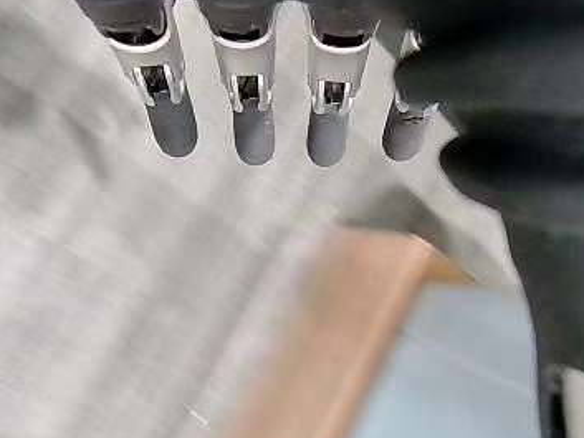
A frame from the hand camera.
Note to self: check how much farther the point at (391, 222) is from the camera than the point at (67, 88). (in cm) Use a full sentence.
The additional distance from the camera to the point at (391, 222), beyond the point at (67, 88), is 24.3 cm.
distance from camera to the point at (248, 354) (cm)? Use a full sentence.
The z-distance from the camera to the point at (248, 354) is 68.4 cm.
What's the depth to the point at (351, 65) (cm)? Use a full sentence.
The point at (351, 65) is at a depth of 14.5 cm.
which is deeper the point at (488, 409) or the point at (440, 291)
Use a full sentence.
Between the point at (440, 291) and the point at (488, 409), the one that lies farther from the camera is the point at (440, 291).
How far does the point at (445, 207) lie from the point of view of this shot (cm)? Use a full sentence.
The z-distance from the camera to the point at (445, 207) is 85.9 cm.
